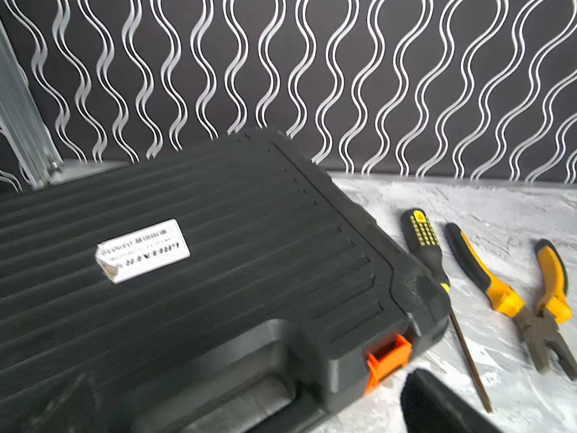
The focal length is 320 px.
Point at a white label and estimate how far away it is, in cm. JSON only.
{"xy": [142, 249], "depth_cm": 25.1}
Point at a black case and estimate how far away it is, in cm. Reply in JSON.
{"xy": [147, 324], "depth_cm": 21.1}
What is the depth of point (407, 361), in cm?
22.6
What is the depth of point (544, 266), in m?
0.341
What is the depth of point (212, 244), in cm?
25.8
